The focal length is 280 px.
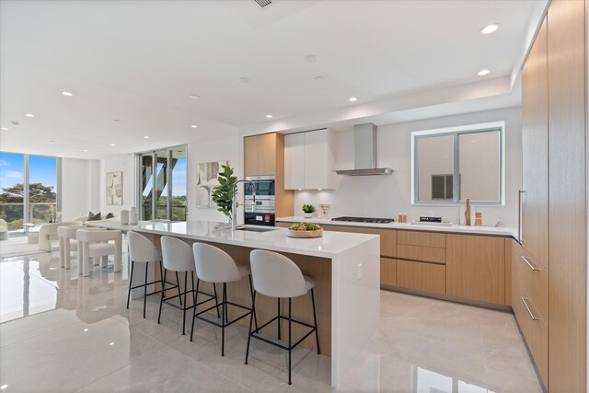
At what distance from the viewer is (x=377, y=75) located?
3.10 metres

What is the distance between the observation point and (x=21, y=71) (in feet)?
9.96

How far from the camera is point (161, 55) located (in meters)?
2.65

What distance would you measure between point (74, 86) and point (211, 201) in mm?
3752

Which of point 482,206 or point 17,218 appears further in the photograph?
point 17,218

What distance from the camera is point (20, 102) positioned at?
13.4 ft

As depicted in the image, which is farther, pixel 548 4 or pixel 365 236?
pixel 365 236

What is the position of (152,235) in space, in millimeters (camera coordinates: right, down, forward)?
(-1885, 512, 3764)

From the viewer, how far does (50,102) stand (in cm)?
411

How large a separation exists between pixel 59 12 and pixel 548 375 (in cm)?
403

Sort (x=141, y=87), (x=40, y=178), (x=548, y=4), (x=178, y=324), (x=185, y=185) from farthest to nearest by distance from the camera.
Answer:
(x=40, y=178) > (x=185, y=185) > (x=141, y=87) > (x=178, y=324) > (x=548, y=4)

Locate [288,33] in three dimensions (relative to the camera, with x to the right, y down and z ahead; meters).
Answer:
(-0.05, -1.33, 2.32)

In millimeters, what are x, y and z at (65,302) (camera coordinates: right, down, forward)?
(-2762, 1278, 3428)

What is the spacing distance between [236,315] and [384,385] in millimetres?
1538

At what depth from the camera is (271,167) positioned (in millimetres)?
5008

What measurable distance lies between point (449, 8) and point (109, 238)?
534 centimetres

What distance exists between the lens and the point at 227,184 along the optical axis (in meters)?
3.13

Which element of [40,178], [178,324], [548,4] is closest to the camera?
[548,4]

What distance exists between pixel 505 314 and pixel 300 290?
2612mm

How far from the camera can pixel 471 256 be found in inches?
129

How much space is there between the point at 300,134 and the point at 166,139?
372 centimetres

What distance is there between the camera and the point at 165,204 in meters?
8.03

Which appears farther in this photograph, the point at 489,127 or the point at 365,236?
the point at 489,127
